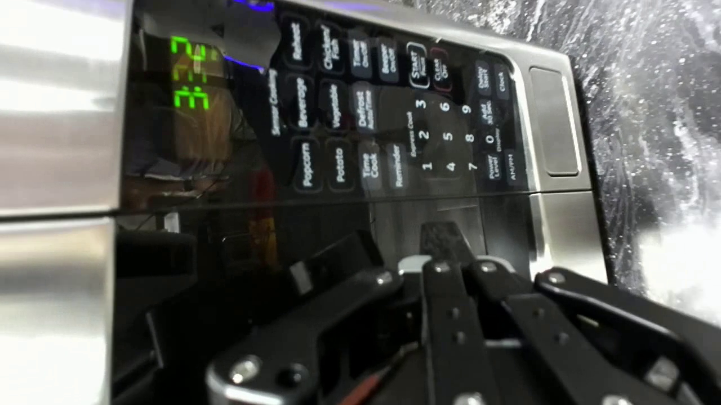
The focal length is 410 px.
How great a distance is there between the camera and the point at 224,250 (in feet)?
0.483

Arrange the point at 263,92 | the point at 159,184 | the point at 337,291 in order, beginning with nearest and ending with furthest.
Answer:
the point at 337,291 → the point at 159,184 → the point at 263,92

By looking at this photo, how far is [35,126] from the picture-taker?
120 millimetres

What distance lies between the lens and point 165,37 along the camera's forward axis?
0.475ft

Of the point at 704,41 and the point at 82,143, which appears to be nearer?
the point at 82,143

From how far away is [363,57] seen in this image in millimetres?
189

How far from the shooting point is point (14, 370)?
0.371 ft

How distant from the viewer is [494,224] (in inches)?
8.95

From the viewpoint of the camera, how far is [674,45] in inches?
10.12

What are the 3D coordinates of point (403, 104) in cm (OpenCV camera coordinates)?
(1.9, -4.8, 20.0)

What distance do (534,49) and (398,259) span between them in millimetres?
173

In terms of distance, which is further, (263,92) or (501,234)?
(501,234)

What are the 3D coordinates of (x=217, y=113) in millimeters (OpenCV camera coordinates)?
(-53, -33, 151)

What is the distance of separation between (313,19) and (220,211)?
0.302 feet

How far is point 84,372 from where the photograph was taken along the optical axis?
0.392 feet

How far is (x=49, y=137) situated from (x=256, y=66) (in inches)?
2.87

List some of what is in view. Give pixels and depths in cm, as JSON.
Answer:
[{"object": "control panel", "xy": [388, 113], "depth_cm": 19.4}]

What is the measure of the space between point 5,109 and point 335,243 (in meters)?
0.112
